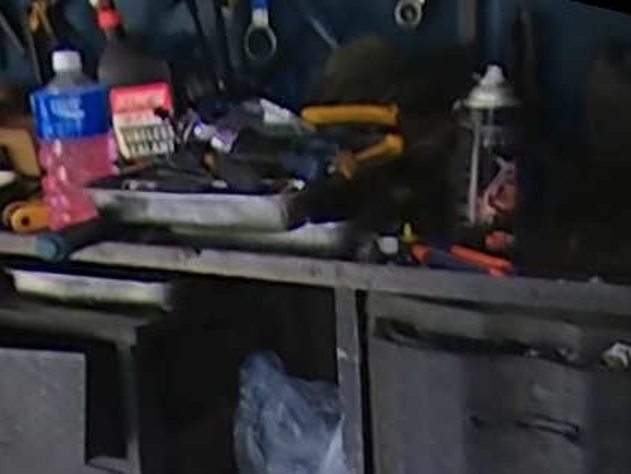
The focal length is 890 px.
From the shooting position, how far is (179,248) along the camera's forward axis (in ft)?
3.050

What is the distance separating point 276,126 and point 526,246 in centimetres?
34.7

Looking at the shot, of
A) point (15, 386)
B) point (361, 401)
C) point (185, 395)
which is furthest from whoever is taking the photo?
point (185, 395)

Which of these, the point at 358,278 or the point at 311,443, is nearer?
the point at 358,278

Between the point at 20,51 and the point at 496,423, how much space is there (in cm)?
105.6

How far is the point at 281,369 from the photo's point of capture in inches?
49.84

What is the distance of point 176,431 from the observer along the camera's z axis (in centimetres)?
118.2

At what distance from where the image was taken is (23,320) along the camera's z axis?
43.97 inches

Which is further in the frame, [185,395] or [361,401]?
[185,395]

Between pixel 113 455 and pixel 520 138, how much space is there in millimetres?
596

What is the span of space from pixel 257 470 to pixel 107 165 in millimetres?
492

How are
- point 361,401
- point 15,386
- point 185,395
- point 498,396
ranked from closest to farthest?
point 498,396 < point 361,401 < point 15,386 < point 185,395

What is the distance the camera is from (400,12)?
119.6 cm

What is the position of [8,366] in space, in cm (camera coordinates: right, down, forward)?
(-35.7, 15.1, 104.2)

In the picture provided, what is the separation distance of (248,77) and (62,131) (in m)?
0.377

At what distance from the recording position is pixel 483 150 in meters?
0.903

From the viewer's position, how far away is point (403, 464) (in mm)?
885

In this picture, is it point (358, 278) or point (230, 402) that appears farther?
point (230, 402)

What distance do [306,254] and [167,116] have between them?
37.1 centimetres

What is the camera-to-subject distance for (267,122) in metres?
1.112

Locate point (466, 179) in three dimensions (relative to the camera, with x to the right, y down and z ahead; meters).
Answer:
(0.151, -0.058, 0.890)

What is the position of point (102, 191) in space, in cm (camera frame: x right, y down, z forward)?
(-21.9, -4.7, 92.3)

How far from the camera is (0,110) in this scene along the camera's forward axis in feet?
4.829
